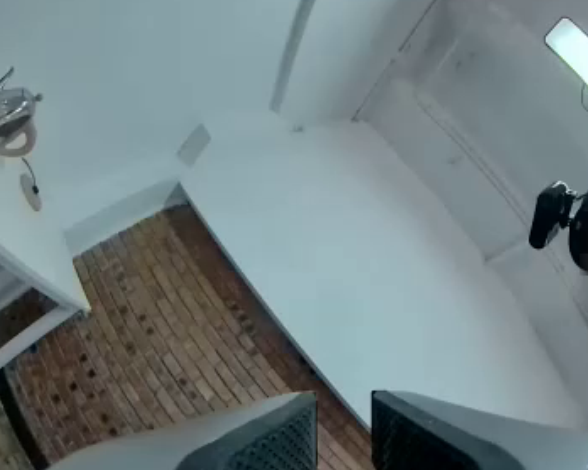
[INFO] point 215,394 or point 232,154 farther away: point 232,154
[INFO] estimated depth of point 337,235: 1.45 m
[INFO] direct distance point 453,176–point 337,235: 1.11 m
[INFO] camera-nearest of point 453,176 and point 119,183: point 119,183
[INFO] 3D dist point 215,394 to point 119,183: 1.13 m
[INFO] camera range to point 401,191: 1.81 m
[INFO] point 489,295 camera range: 1.54 m
